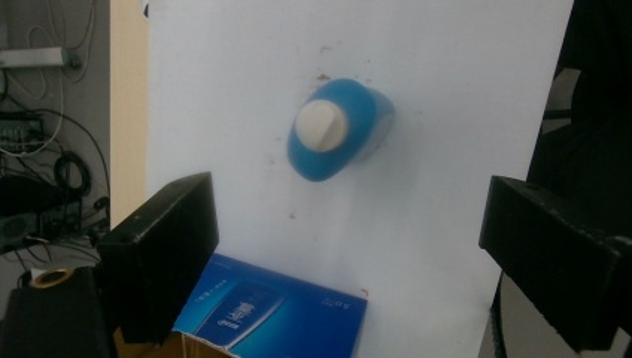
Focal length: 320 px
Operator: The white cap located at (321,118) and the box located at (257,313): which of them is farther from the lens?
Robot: box
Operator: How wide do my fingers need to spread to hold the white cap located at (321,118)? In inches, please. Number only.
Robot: 1.3
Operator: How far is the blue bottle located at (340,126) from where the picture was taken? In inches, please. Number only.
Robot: 8.0
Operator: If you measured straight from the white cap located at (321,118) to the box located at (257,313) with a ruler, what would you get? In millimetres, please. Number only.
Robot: 255
